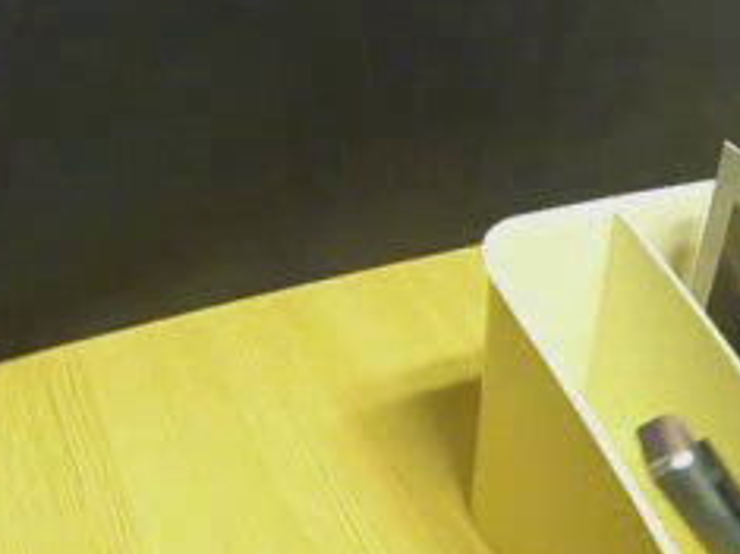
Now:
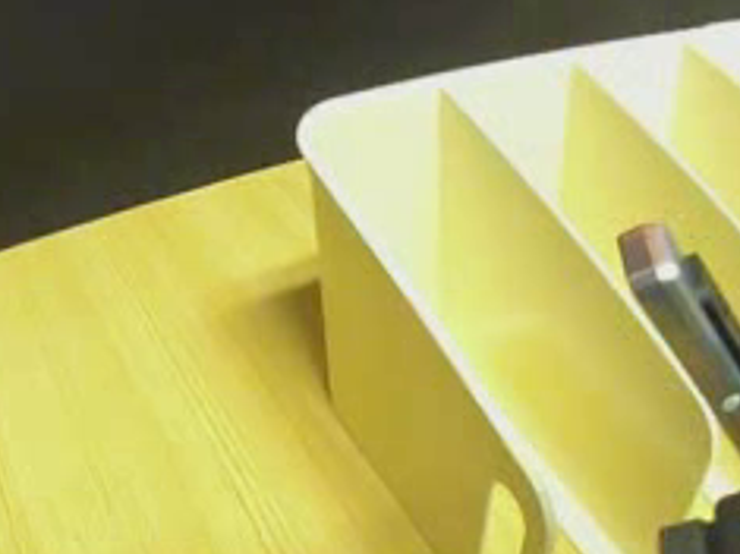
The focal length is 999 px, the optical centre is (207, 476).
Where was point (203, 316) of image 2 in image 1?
[340, 412]
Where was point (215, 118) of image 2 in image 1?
[371, 211]
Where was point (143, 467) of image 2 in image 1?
out of view
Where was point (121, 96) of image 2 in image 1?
[282, 181]
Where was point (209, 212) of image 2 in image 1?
[345, 303]
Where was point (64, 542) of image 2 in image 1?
out of view
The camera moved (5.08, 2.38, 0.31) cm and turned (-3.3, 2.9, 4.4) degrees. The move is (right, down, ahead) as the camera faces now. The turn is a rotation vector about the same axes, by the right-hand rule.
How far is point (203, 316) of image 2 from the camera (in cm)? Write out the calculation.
Match in image 1: (340, 412)
Lens distortion: too large to triangulate
Estimated depth: about 60.3 cm
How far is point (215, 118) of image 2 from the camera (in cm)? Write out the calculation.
Match in image 1: (371, 211)
Lens distortion: too large to triangulate
Estimated depth: about 59.4 cm
